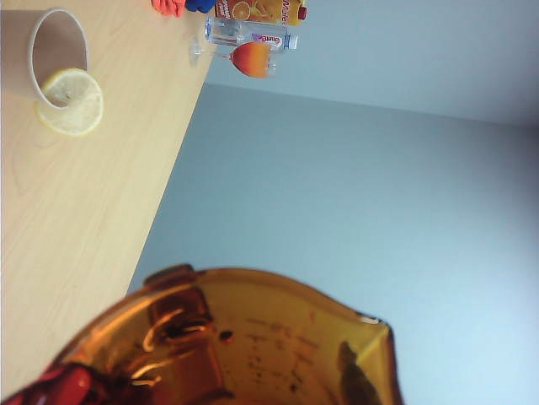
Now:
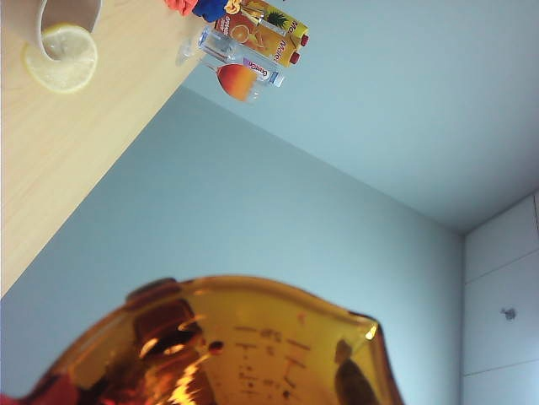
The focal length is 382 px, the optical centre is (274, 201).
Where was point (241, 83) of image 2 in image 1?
[257, 59]
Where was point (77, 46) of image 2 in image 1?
[78, 87]
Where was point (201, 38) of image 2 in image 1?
[206, 31]
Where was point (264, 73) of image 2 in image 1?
[277, 41]
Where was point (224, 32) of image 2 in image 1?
[226, 16]
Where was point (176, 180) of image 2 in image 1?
[234, 175]
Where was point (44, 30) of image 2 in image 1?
[43, 84]
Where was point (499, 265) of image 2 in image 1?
out of view
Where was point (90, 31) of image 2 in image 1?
[85, 69]
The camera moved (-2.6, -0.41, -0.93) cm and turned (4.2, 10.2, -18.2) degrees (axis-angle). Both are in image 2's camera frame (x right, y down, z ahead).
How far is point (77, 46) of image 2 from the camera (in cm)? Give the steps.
Same point in image 1: (78, 87)
Lens distortion: small
Corrected for the turn = (78, 87) rotated by (-4.2, -10.2, 18.2) degrees = (38, 36)
Shift in x = 38 − 77 = -39 px
Pixels from centre = 38 − 274 = -236 px
Depth = (focal length × move right − pixels from centre × move ahead) ÷ shift = (382 × (-2.6) − (-236) × (-0.93)) ÷ (-39) = (-993.2 − 219.48) ÷ (-39) = -1212.68 ÷ (-39) = 31.1 cm
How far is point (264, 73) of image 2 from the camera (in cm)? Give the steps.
Same point in image 1: (277, 41)
Lens distortion: small
Corrected for the turn = (277, 41) rotated by (-4.2, -10.2, 18.2) degrees = (255, 70)
Shift in x = 255 − 264 = -9 px, too small to triangulate
Depth ≈ 98.3 cm
